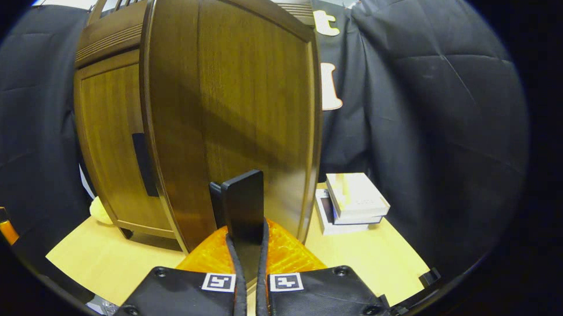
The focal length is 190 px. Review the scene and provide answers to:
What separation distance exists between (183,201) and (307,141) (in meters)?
0.231

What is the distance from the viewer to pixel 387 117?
843mm

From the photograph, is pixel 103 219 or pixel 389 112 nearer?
pixel 103 219

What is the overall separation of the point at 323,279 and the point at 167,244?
1.920 ft

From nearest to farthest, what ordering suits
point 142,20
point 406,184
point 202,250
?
point 202,250, point 142,20, point 406,184

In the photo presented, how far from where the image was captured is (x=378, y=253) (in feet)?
1.385

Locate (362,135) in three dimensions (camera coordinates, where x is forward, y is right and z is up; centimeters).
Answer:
(100.7, 47.5, 13.6)

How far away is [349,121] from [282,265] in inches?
40.31

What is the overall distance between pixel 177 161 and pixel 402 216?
108.8 cm

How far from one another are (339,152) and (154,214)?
3.079 ft

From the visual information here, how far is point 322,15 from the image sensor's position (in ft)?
2.695

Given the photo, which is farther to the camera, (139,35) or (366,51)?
(366,51)

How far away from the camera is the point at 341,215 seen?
511mm

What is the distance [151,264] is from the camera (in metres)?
0.345

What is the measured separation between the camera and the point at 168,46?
0.088 meters

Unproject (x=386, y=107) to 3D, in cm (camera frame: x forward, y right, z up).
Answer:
(83.8, 56.2, 27.8)

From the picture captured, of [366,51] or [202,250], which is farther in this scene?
[366,51]

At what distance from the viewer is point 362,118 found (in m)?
0.985

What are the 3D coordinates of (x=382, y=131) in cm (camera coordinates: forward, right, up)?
(89.0, 54.7, 14.5)

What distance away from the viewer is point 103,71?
0.203 m

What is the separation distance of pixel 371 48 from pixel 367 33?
4.60 inches

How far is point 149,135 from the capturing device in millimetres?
106

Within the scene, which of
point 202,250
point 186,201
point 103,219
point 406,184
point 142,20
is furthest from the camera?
point 406,184
